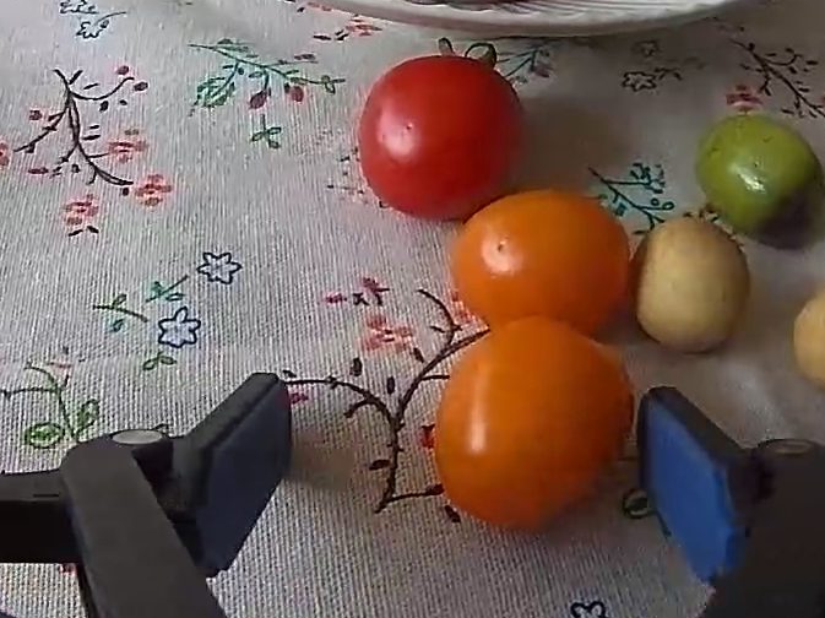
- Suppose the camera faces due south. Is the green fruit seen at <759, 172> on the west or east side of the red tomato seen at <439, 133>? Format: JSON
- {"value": "west"}
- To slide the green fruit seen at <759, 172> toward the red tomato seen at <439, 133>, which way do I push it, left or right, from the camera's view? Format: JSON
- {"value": "left"}
